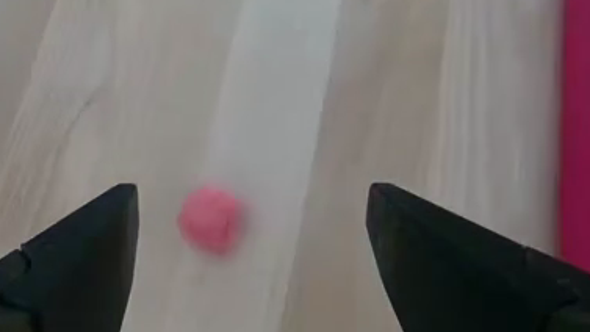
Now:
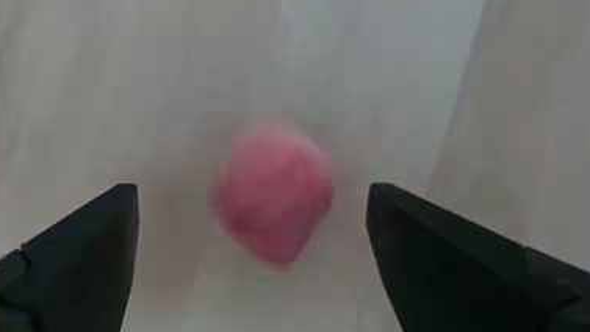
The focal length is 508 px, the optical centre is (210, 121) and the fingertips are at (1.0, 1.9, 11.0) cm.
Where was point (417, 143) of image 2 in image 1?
[287, 197]
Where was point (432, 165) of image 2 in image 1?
[299, 211]
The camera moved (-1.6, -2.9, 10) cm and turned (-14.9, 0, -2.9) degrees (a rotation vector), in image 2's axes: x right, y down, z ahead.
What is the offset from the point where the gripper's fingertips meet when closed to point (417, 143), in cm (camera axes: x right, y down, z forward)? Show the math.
Match in image 1: (287, 197)
Lens distortion: small
Without the rotation = (287, 197) rotated by (14.9, 0, 2.9) degrees = (286, 68)
Parallax in x = 286 - 417 = -131 px
Pixels from centre = 286 - 210 = 76 px
Depth = (focal length × move right - pixels from centre × move ahead) / parallax = (508 × (-1.6) - 76 × 10) / (-131) = (-812.8 - 760) / (-131) = -1572.8 / (-131) = 12.0 cm
Right of the camera = (x - centre x) × depth / focal length = (417 - 210) × 12.0 / 508 = 4.9 cm
Down from the camera = (y - centre y) × depth / focal length = (143 - 121) × 12.0 / 508 = 0.5 cm
Offset = (right, down, depth) - fingertips = (4.9, 0.5, 12.0) - (1.0, 1.9, 11.0) = (3.9, -1.4, 1.0) cm
Would closing now pinch that exact spot? maybe
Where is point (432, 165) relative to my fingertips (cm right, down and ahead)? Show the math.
Match in image 1: (299, 211)
Lens distortion: small
Without the rotation = (299, 211) rotated by (14.9, 0, 2.9) degrees = (297, 82)
Parallax in x = 297 - 432 = -135 px
Pixels from centre = 297 - 210 = 87 px
Depth = (focal length × move right - pixels from centre × move ahead) / parallax = (508 × (-1.6) - 87 × 10) / (-135) = (-812.8 - 870) / (-135) = -1682.8 / (-135) = 12.5 cm
Right of the camera = (x - centre x) × depth / focal length = (432 - 210) × 12.5 / 508 = 5.5 cm
Down from the camera = (y - centre y) × depth / focal length = (165 - 121) × 12.5 / 508 = 1.1 cm
Offset = (right, down, depth) - fingertips = (5.5, 1.1, 12.5) - (1.0, 1.9, 11.0) = (4.5, -0.8, 1.5) cm
Would closing now pinch that exact spot? no
